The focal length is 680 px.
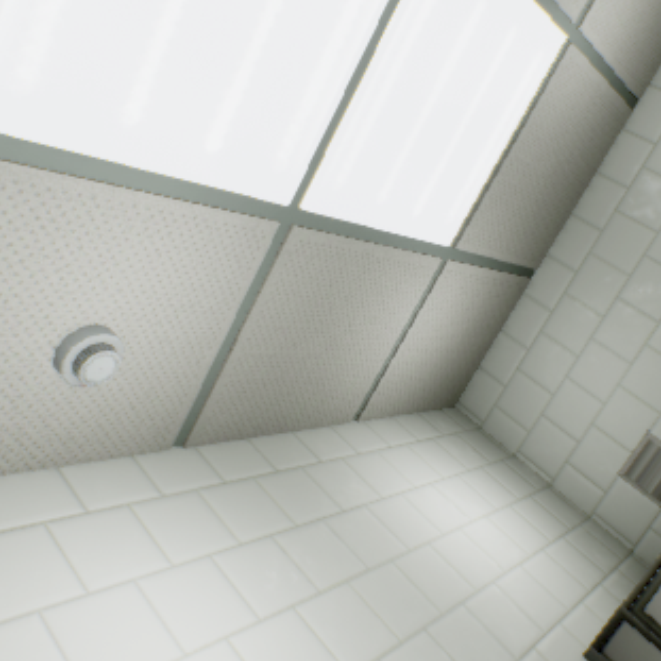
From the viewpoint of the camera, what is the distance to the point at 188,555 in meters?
1.98

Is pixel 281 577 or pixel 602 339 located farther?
pixel 602 339

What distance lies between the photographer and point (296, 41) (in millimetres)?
1729

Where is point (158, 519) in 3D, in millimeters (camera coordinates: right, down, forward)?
(-488, 542, 2055)

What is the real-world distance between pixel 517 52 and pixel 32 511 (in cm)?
213

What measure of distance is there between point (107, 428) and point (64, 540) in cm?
36

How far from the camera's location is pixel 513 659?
2.20 metres

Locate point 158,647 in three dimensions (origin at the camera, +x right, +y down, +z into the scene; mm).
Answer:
(-395, 740, 1682)

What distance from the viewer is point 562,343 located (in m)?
3.56

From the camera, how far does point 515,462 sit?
363cm

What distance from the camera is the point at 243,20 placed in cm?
160

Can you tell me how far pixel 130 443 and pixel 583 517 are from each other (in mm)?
2327

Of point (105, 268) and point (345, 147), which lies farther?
point (345, 147)

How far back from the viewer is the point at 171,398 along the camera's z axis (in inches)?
87.3

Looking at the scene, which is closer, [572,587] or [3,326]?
[3,326]

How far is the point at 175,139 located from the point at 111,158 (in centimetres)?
16

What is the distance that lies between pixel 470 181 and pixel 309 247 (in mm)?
829

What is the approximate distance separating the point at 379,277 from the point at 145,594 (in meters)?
1.36

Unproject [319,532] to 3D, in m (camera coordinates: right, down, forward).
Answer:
(-0.02, 0.67, 2.34)

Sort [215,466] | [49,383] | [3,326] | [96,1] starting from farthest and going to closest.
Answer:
[215,466]
[49,383]
[3,326]
[96,1]

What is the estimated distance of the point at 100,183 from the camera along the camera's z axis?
1.61m

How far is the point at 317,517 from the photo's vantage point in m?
2.41

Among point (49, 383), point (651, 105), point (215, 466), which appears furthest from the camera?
point (651, 105)
